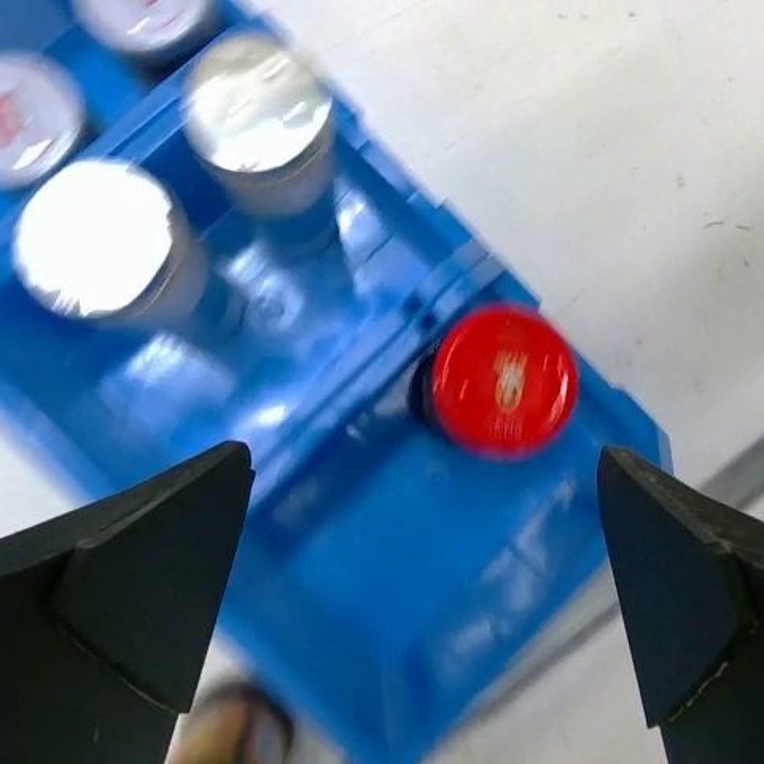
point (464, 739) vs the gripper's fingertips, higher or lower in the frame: Lower.
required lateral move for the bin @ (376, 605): Left.
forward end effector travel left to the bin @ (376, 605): 6.2cm.
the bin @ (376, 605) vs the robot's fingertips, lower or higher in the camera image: Lower.
